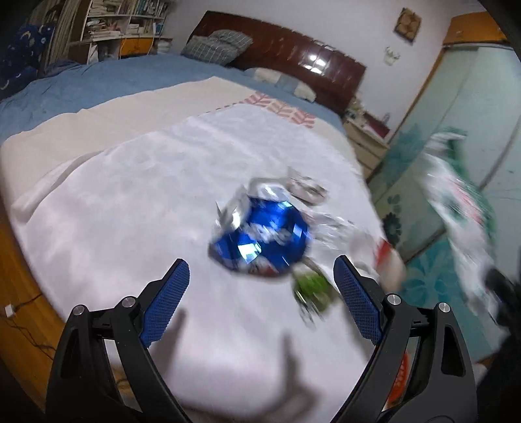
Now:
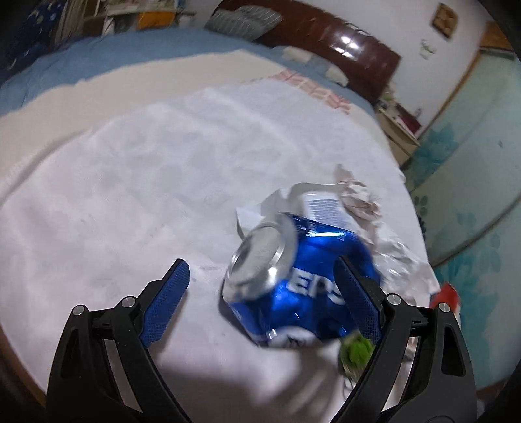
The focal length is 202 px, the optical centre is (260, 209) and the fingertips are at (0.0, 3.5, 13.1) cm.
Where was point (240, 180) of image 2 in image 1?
[218, 183]
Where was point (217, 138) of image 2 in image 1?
[200, 155]
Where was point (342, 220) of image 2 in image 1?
[286, 199]
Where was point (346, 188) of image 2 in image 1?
[292, 180]
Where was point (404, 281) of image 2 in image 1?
[342, 242]
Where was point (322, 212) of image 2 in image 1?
[271, 195]
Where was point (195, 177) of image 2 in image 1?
[186, 182]
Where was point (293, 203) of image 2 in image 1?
[252, 192]
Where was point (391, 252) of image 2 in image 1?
[327, 221]
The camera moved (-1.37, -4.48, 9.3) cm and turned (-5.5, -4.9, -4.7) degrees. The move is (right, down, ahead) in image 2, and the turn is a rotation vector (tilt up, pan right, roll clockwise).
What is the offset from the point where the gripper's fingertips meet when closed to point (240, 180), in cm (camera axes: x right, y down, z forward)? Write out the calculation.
Match in image 1: (218, 183)
Lens distortion: too large to triangulate
Depth by eye: about 23.6 cm
Right of the camera = (x - centre x) * depth / focal length = (240 - 260) * 23.6 / 202 = -2.3 cm
Down from the camera = (y - centre y) * depth / focal length = (180 - 209) * 23.6 / 202 = -3.4 cm
Offset = (right, down, depth) - fingertips = (-2.3, -3.4, 23.6) - (0.0, 3.5, 13.1) = (-2.3, -6.9, 10.5) cm
Would closing now pinch that exact spot? no
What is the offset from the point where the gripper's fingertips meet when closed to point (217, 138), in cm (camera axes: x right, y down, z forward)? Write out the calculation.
Match in image 1: (200, 155)
Lens distortion: small
With the camera's turn undone = (200, 155) rotated by (5.5, 4.9, 4.7) degrees = (222, 131)
Disparity in y = 131 - 138 = -7 px, too small to triangulate
Depth by eye: about 27.7 cm
Right of the camera: about -6.3 cm
Down from the camera: about -10.4 cm
Offset = (right, down, depth) - fingertips = (-6.3, -10.4, 27.7) - (0.0, 3.5, 13.1) = (-6.3, -13.9, 14.6) cm
Would closing now pinch that exact spot? no
